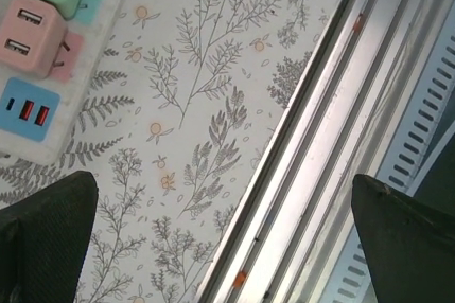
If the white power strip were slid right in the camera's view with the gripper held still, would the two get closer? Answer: yes
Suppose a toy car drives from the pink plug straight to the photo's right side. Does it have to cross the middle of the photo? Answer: yes
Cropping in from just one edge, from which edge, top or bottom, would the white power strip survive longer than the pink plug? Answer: top
